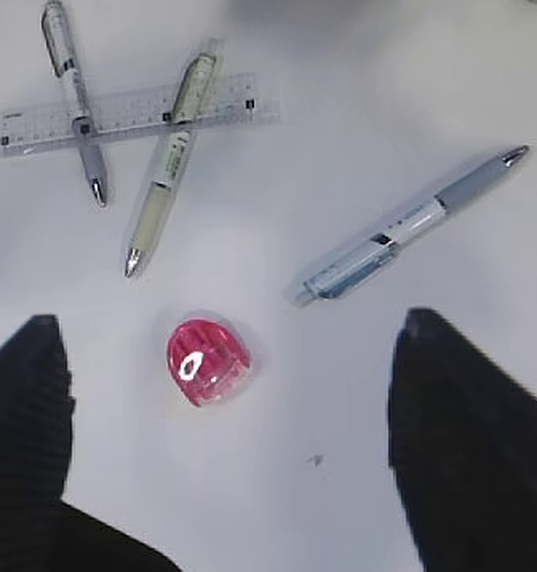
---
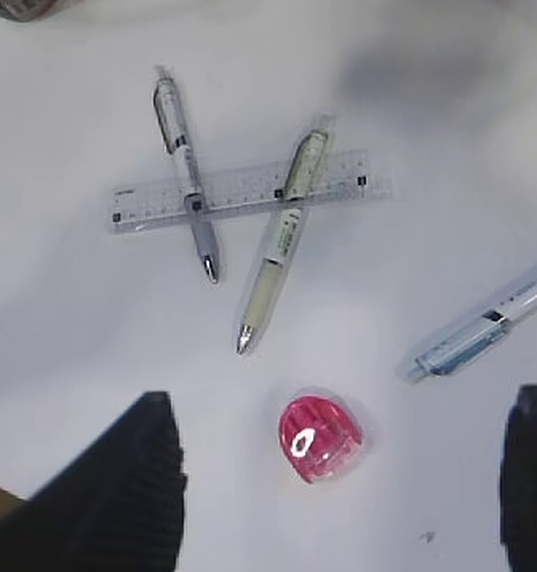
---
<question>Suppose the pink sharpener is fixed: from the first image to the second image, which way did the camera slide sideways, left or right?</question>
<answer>left</answer>
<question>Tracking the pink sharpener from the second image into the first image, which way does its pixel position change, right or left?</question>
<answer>left</answer>
